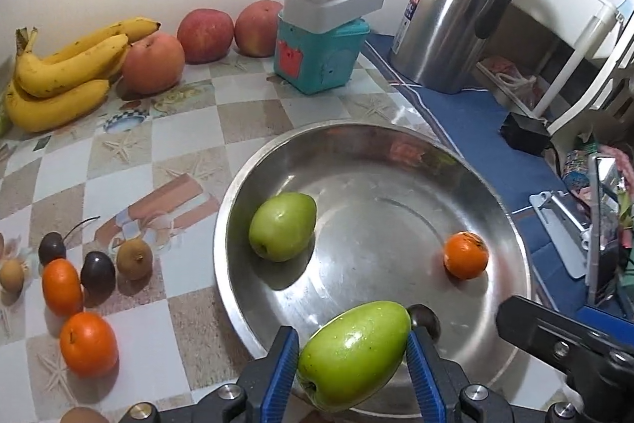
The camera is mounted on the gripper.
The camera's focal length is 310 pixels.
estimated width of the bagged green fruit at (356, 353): 1.4 inches
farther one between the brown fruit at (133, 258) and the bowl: The bowl
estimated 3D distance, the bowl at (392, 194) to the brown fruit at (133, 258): 8.1 inches
